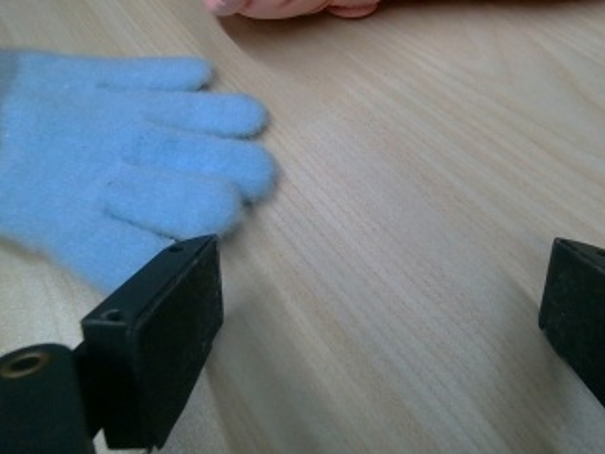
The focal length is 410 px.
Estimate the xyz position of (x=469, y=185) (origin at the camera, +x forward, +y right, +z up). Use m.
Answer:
(0.119, 0.050, 0.013)

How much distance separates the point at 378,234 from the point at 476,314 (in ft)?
0.109

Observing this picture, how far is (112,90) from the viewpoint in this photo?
14.3 centimetres

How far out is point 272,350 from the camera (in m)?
0.102

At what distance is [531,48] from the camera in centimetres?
14.5

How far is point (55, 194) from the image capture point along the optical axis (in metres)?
0.123

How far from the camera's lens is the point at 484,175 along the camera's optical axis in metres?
0.120

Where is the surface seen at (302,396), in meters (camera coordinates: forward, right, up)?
(0.096, 0.000, -0.039)

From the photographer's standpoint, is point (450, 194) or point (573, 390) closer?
point (573, 390)

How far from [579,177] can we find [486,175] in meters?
0.029

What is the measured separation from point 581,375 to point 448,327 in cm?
3.2

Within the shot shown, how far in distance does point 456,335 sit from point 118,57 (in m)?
0.149

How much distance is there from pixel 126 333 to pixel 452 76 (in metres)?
0.131

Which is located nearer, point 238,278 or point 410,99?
point 238,278

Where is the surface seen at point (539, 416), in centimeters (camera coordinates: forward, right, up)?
(8.8, 5.4, -4.3)

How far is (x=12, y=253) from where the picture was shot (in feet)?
0.397

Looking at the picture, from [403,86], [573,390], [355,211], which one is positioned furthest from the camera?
[403,86]

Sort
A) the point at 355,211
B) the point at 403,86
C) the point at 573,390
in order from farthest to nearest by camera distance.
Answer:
the point at 403,86 → the point at 355,211 → the point at 573,390

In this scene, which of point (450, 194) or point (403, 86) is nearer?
point (450, 194)

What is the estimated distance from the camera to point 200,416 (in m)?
0.096

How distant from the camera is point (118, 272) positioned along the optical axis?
0.322 ft

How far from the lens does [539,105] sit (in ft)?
0.433
